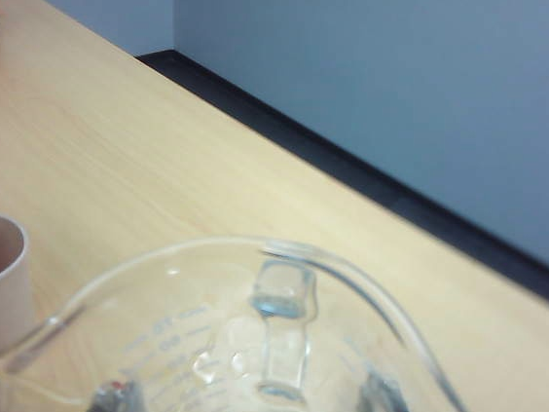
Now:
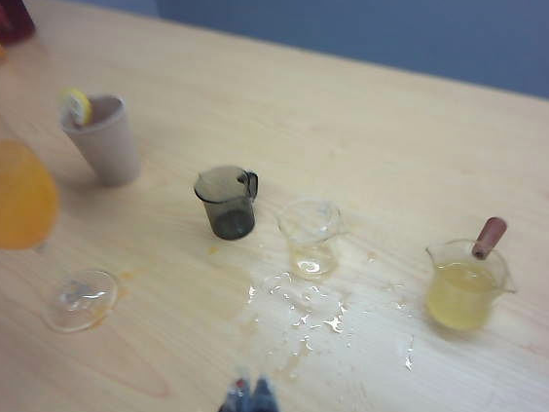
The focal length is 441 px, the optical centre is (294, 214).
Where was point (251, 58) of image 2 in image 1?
[259, 178]
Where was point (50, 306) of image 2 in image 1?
out of view
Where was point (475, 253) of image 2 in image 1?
out of view
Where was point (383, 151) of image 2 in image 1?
out of view
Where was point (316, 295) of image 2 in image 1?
out of view
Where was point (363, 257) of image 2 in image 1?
out of view
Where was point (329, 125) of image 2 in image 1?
[350, 336]
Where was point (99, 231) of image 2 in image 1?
out of view
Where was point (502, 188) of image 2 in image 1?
out of view
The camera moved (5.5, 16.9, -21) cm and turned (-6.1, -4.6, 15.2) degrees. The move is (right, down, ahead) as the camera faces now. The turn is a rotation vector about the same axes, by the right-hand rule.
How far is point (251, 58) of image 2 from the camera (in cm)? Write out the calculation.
In image 1: (259, 178)
Lens distortion: small
Corrected for the turn = (259, 178) rotated by (6.1, 4.6, -15.2) degrees = (279, 137)
Shift in y = 137 − 58 = 79 px
Pixels from centre = 137 − 214 = -77 px
Depth = (focal length × move down − pixels from centre × move ahead) ÷ shift = (441 × 16.9 − (-77) × (-21)) ÷ 79 = (7452.9 − 1617) ÷ 79 = 5835.9 ÷ 79 = 73.9 cm
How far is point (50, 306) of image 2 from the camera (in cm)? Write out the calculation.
In image 1: out of view, so can't triangulate
Estimated depth ≈ 44.0 cm
